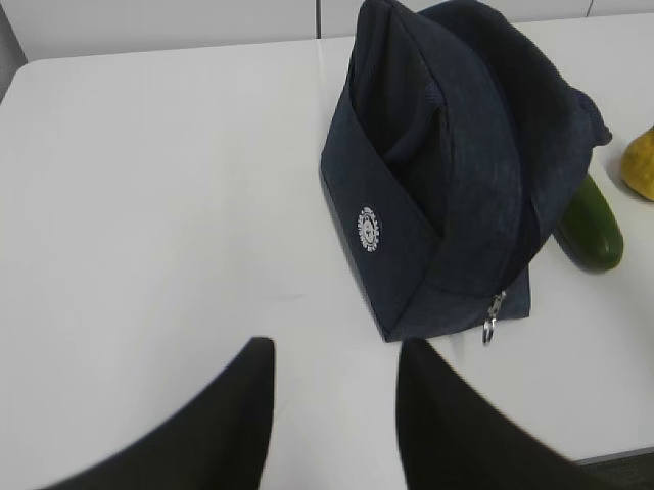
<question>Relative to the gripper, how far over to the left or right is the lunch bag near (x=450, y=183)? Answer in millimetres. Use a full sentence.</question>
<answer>The left/right displacement of the lunch bag relative to the tool tip is 61 mm to the right.</answer>
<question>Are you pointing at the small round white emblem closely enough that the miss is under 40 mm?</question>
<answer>No</answer>
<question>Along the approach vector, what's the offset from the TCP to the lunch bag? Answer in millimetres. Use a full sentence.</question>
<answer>Along the gripper's pointing direction, the lunch bag lies ahead of the fingertips by 155 mm.</answer>
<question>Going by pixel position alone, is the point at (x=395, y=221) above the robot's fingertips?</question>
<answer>Yes.</answer>
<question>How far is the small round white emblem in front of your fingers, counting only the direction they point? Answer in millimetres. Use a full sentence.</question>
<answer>Projected onto the approach axis, the distance from the fingertips to the small round white emblem comes to 254 mm.</answer>
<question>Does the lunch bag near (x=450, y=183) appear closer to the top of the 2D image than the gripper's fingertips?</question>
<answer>Yes.</answer>
